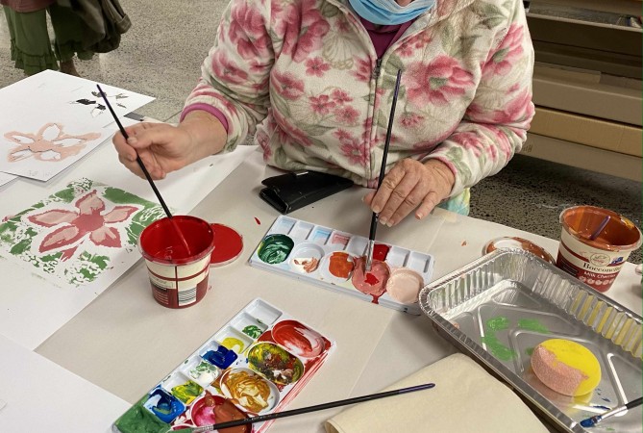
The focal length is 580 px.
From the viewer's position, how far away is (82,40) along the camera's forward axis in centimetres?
223

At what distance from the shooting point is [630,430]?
2.05 ft

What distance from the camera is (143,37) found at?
2900 mm

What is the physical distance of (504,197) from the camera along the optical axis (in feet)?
6.78

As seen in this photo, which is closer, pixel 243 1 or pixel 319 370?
pixel 319 370

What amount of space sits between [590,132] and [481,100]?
1.20 metres

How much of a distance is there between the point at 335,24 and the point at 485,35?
219 millimetres

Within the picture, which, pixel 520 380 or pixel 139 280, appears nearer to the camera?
pixel 520 380

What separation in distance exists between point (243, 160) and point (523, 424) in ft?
2.07

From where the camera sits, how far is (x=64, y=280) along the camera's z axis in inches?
29.7

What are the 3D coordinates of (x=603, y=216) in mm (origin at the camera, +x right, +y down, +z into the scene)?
(386, 1, 798)

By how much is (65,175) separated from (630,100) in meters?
1.65

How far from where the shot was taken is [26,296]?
728 mm

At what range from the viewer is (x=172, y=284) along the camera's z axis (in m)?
0.69

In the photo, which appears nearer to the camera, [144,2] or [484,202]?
[484,202]

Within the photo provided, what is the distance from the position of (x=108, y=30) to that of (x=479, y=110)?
71.8 inches

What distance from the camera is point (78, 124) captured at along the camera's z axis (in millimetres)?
1091

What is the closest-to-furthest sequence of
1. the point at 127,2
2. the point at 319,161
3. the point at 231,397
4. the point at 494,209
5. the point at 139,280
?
the point at 231,397 < the point at 139,280 < the point at 319,161 < the point at 494,209 < the point at 127,2

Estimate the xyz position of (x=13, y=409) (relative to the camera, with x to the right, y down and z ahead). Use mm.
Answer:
(-315, 197, 596)

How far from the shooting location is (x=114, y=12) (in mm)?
2234

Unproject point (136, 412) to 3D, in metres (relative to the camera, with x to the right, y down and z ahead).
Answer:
(-0.19, 0.20, 0.60)

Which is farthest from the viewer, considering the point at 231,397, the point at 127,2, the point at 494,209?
the point at 127,2

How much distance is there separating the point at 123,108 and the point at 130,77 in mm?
1537
